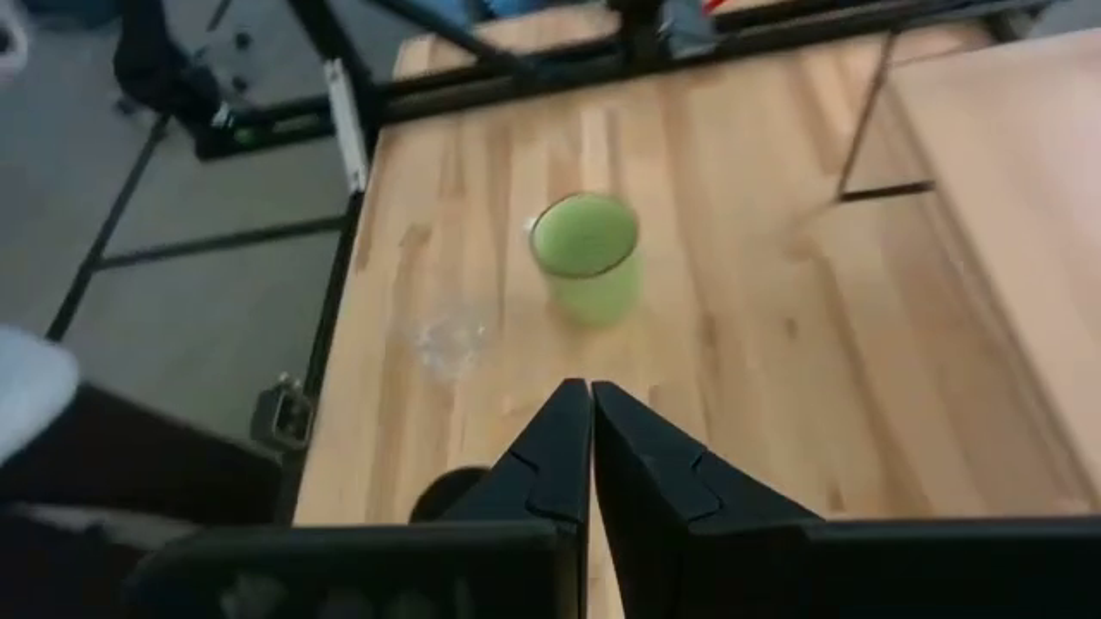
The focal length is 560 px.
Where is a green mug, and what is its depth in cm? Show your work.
Location: (582, 238)
Edges: (535, 260), (637, 260)
Span in the image = 637 - 535 = 102 px
Real span ≈ 8.0 cm
Distance from the camera = focal length · real span / span in the image = 560 · 8.0 / 102 = 43.9 cm
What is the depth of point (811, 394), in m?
0.45
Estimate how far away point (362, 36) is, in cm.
77.0
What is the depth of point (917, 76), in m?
0.41
